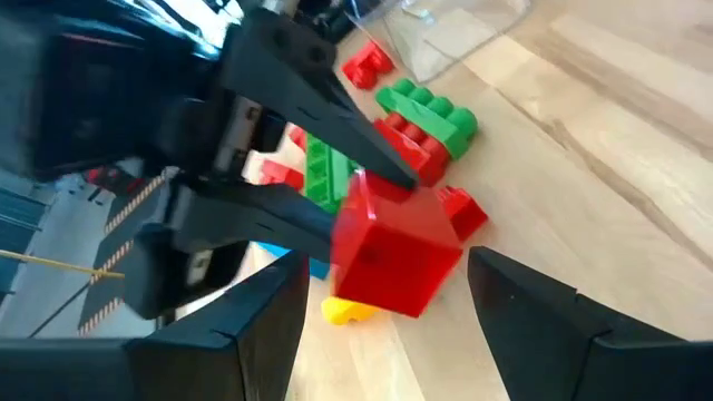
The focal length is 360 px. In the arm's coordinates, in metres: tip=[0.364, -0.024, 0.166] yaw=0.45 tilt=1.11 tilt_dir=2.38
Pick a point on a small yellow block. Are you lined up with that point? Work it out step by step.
Small yellow block: at (342, 311)
Where the gripper would land if lowered straight down: (392, 267)
Offset right in the picture ≈ -0.134 m
Offset up in the picture ≈ 0.059 m, ignoring height (the point only appears below the landing spot because of the viewpoint)
Picture right, in the arm's axes = (cos(yaw), sin(yaw)) = (cos(0.45), sin(0.45)) = (0.900, 0.435)
Picture up, in the arm's axes = (-sin(yaw), cos(yaw)) = (-0.435, 0.900)
Move = offset right · picture right + offset up · picture up = -0.134 · (0.900, 0.435) + 0.059 · (-0.435, 0.900) = (-0.146, -0.005) m
Target = tip + move = (0.364, -0.024) + (-0.146, -0.005) = (0.218, -0.029) m
Distance to move = √((-0.146)² + (-0.005)²) = 0.146 m
Lined up (within 0.02 m)? 0.146 ≥ 0.02, so no
